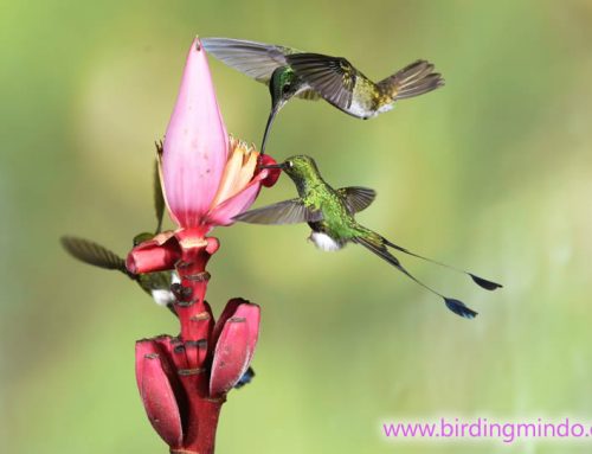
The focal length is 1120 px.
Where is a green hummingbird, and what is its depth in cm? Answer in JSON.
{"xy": [341, 222], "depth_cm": 56.8}
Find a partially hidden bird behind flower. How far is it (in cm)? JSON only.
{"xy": [118, 263], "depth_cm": 56.0}
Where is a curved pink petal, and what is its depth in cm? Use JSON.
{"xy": [193, 145], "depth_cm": 44.5}
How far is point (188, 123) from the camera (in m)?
0.442
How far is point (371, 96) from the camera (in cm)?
60.2
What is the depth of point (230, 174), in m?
0.471
